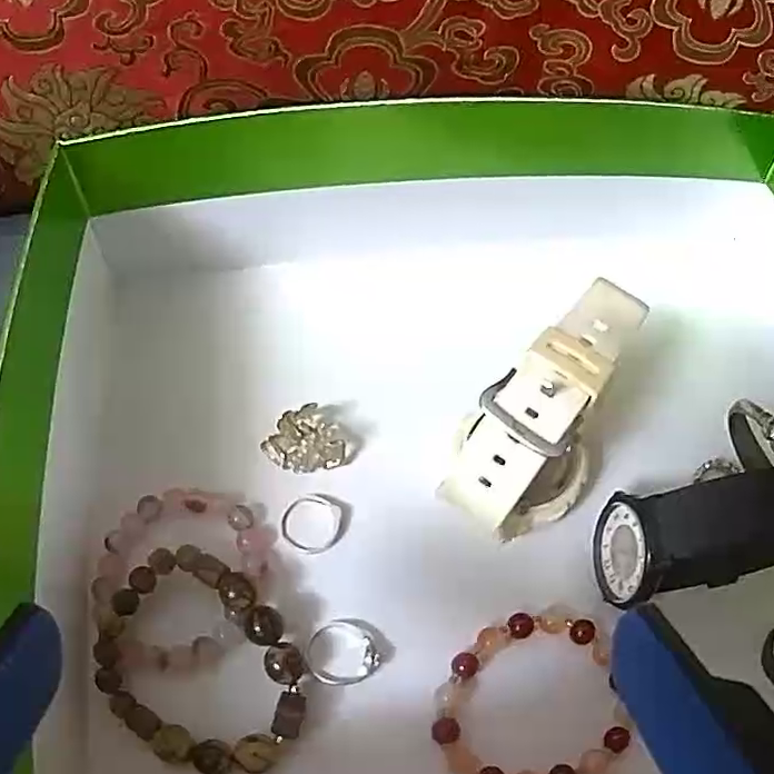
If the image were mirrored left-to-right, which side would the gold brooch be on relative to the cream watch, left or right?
right
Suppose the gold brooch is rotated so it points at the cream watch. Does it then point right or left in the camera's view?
right
